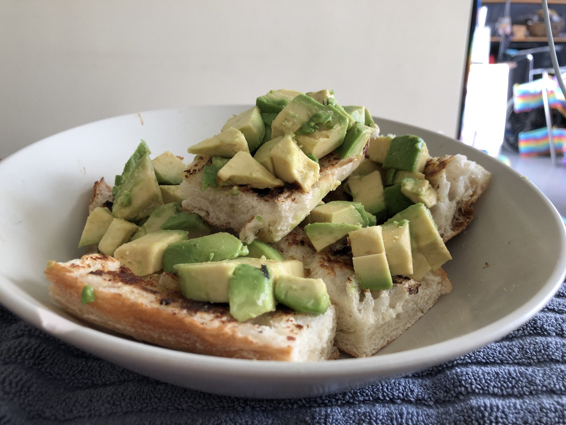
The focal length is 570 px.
Physically, the pale yellow avocado piece at [147, 251] is about 29 mm in length.
To grasp the pale yellow avocado piece at [147, 251], the gripper must open about 15 mm.
The object referred to as the green avocado chunk at [204, 250] is roughly 32 mm long.
The Euclidean distance from the green avocado chunk at [204, 250] to the pale yellow avocado piece at [147, 251] measures 22 mm.
